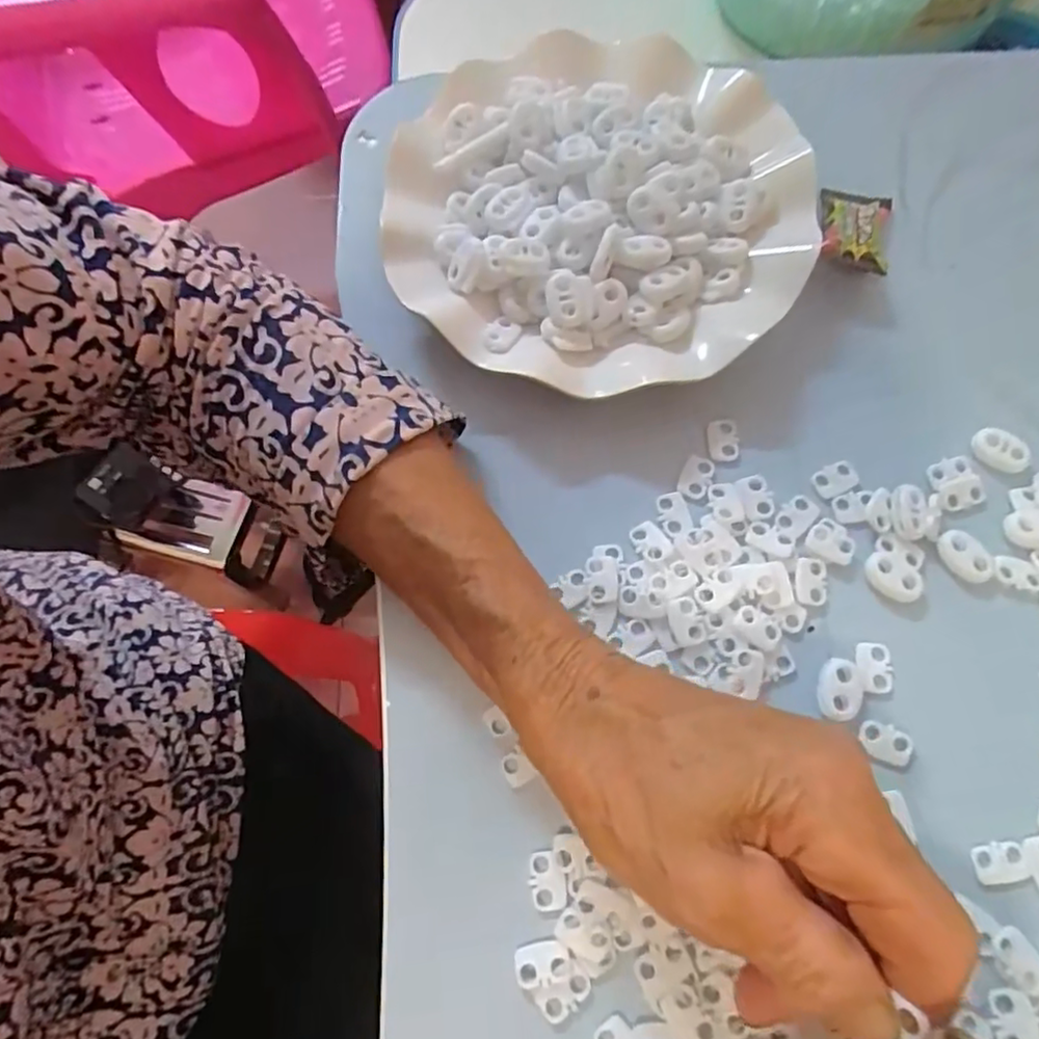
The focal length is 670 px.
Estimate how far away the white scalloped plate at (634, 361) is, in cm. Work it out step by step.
Endpoints: (379, 213), (817, 213)
Actual span ≈ 19.4 cm
Span in the image = 817 - 379 = 438 px
Distance = focal length * actual span / span in the image = 670 * 19.4 / 438 = 29.7 cm
